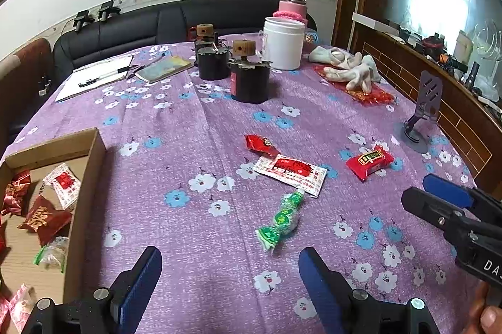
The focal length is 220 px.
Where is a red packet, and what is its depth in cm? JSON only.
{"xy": [363, 165], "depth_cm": 22.1}
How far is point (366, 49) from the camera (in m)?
0.922
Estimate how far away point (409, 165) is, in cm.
22.7
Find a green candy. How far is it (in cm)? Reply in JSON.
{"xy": [286, 220], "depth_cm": 17.3}
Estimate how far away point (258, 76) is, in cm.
27.4
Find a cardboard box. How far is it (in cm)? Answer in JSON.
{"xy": [81, 151], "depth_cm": 23.8}
